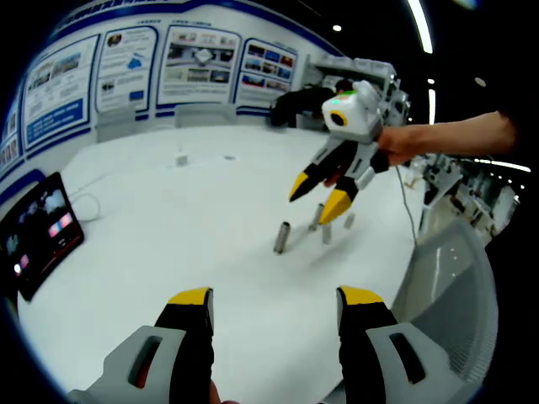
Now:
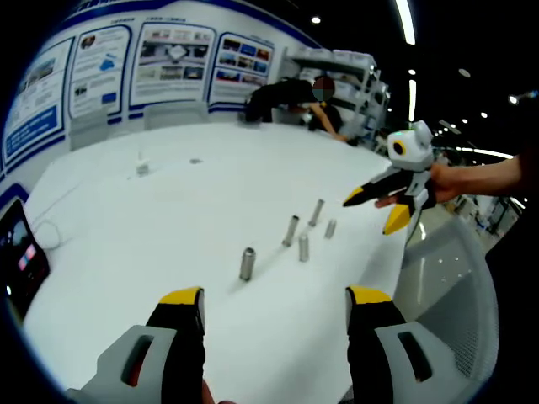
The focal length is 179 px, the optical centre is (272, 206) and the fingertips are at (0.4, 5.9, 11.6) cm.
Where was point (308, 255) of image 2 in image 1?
[331, 240]
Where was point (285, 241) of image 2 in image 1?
[311, 226]
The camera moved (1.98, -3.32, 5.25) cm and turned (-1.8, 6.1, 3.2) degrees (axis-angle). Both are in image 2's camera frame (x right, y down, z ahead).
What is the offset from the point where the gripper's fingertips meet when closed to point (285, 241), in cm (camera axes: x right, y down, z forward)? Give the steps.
Same point in image 1: (311, 226)
Lens distortion: small
With the camera's turn undone = (311, 226) rotated by (1.8, -6.1, -3.2) degrees = (292, 218)
Shift in y = 218 - 241 = -23 px
Pixels from centre = 218 - 206 = 12 px
Depth = (focal length × move down - pixels from centre × move ahead) / shift = (179 × (-3.32) - 12 × 5.25) / (-23) = (-594.28 - 63) / (-23) = -657.28 / (-23) = 28.6 cm
Right of the camera ≈ 2.1 cm
Down from the camera ≈ 5.8 cm
From the fingertips = (right, down, depth) - fingertips = (2.1, 5.8, 28.6) - (0.4, 5.9, 11.6) = (1.7, -0.1, 17.0) cm
Is that point where the fingertips would close? no
